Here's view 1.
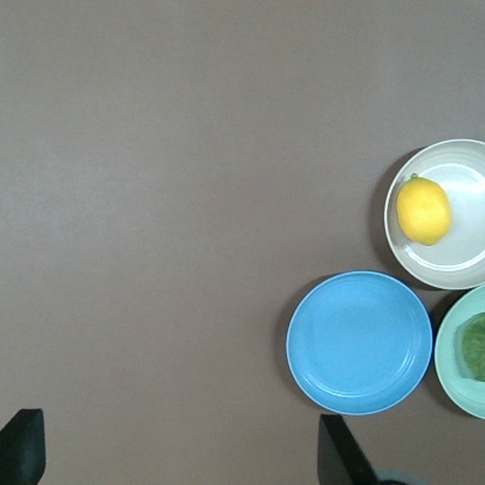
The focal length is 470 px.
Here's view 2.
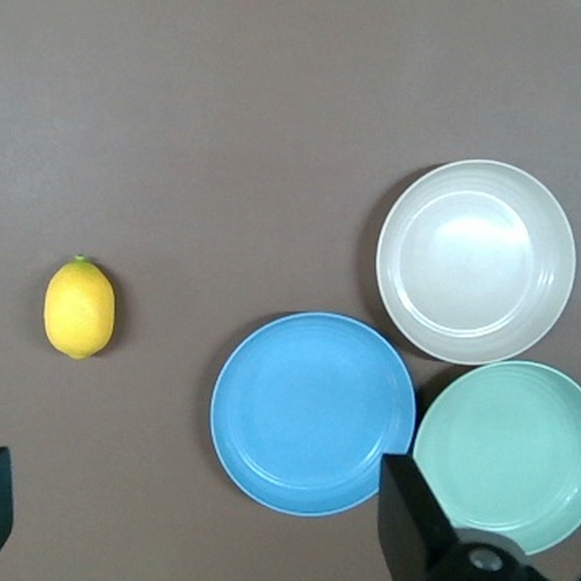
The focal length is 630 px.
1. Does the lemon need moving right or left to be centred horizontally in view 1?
left
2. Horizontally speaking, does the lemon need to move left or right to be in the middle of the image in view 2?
right
